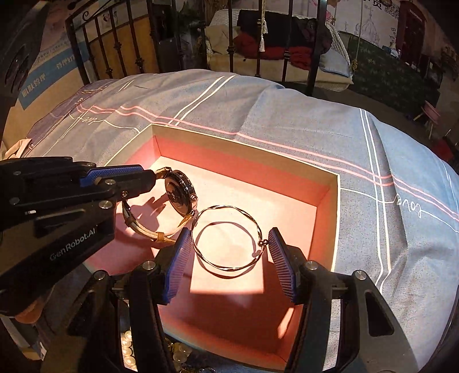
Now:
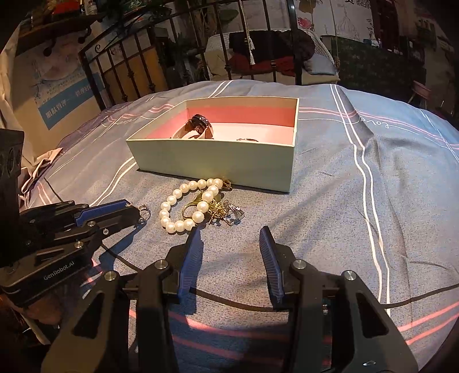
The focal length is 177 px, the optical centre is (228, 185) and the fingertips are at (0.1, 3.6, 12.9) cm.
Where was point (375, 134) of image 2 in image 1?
[408, 244]
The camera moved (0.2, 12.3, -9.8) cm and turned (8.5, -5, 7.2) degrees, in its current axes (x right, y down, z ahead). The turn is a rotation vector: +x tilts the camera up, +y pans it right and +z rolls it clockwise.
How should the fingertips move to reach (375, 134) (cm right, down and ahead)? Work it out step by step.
Match in image 1: (408, 244)
Lens distortion: too large to triangulate
Estimated depth ≈ 17.5 cm
Right of the camera ≈ 20.5 cm
Down from the camera ≈ -7.1 cm
Offset = (right, down, depth) - fingertips = (20.5, -7.1, 17.5) - (0.1, 3.6, 12.9) = (20.4, -10.7, 4.6) cm
Would closing now pinch that exact spot? no
